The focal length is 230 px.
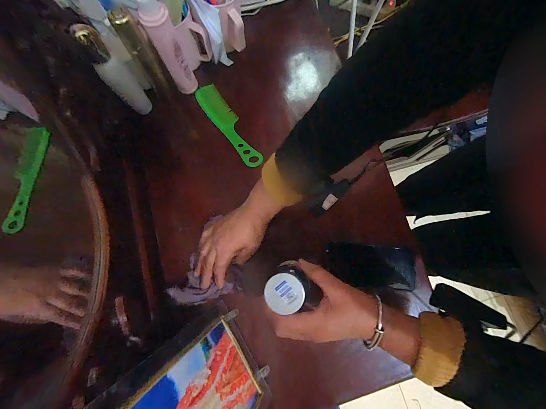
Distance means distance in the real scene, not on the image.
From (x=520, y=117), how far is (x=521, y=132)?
0.94 inches

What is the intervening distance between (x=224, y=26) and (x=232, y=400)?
0.631 metres

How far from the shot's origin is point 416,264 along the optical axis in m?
0.435

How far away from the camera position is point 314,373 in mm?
415

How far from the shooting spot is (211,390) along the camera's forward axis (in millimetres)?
308

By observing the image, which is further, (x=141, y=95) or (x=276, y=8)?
(x=276, y=8)

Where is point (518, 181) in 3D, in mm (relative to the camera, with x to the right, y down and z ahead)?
(416, -39, 395)

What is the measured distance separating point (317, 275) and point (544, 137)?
0.425 m

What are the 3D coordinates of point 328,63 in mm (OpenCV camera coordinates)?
(179, -460, 757)

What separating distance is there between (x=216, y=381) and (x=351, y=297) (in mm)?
220

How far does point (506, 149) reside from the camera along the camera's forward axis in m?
0.398

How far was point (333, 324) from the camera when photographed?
27.1 cm

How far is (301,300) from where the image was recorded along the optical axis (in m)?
0.267

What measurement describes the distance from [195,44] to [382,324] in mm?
569

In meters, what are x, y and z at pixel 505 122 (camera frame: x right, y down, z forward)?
(0.391, -0.137, 0.391)

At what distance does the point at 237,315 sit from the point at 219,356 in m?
0.074

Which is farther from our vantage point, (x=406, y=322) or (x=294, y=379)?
(x=294, y=379)

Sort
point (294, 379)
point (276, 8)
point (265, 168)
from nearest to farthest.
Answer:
point (265, 168) < point (294, 379) < point (276, 8)

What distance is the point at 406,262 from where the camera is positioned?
1.438ft

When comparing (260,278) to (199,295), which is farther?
(260,278)

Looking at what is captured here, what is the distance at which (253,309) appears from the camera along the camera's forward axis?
421mm

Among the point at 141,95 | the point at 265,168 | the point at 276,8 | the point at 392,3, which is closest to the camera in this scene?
the point at 265,168

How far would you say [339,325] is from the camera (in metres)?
0.271
